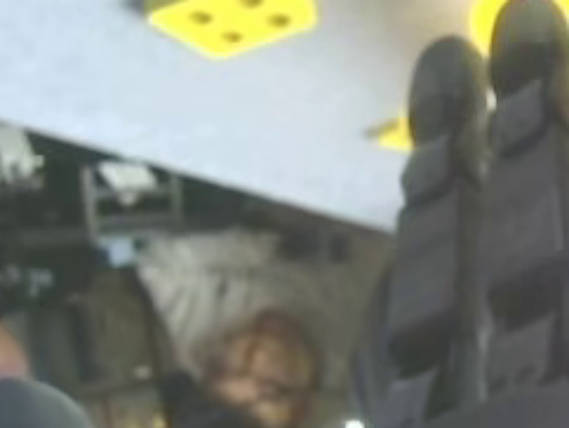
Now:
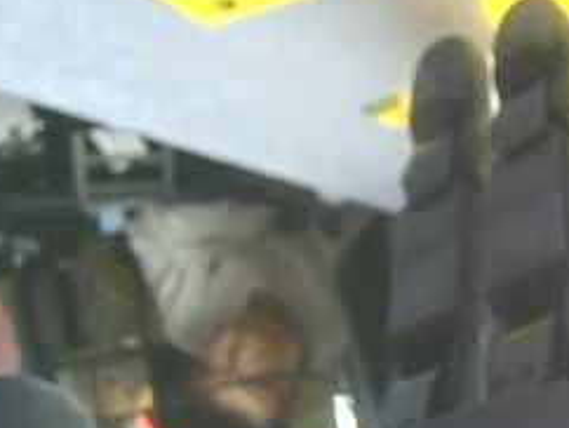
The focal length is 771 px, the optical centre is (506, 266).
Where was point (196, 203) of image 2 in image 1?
[204, 232]
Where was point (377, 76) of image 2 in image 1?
[376, 100]
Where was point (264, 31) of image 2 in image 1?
[269, 61]
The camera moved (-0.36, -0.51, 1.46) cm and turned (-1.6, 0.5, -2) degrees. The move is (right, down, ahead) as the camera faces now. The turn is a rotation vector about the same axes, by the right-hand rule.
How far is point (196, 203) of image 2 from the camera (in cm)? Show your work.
Match in image 1: (204, 232)
Lens distortion: small
Corrected for the turn = (204, 232) rotated by (1.6, -0.5, 2) degrees = (197, 200)
Parallax in y = 200 − 203 = -3 px, too small to triangulate
Estimated depth ≈ 109.7 cm
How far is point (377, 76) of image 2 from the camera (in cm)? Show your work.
Match in image 1: (376, 100)
Lens distortion: small
Corrected for the turn = (376, 100) rotated by (1.6, -0.5, 2) degrees = (375, 72)
Parallax in y = 72 − 76 = -4 px, too small to triangulate
Estimated depth ≈ 34.7 cm
